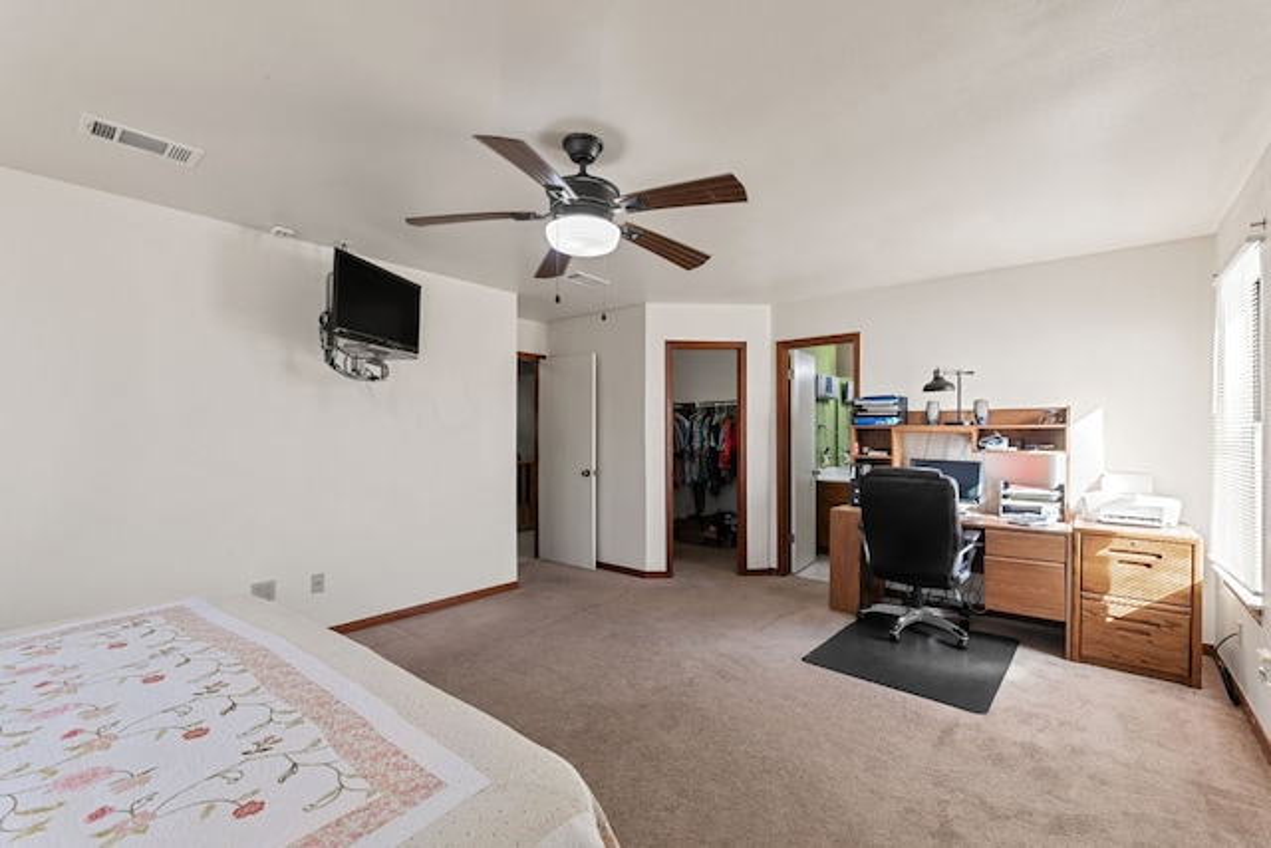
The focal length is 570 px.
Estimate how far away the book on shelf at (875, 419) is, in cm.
422.1
